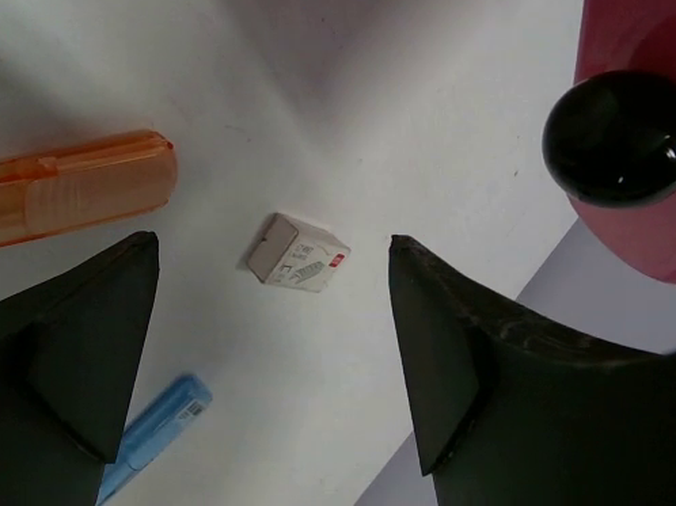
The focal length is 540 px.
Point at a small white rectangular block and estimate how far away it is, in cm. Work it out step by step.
Position in the image: (296, 251)
Endpoints: (277, 287), (316, 227)
Size in pixels = √((316 − 277)² + (287 − 227)²) = 72 px
Real size ≈ 3.5 cm
Depth = focal length × real size ÷ size in pixels = 540 × 3.5 ÷ 72 = 26.2 cm
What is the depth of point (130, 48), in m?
0.155
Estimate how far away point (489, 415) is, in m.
0.073
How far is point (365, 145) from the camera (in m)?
0.272
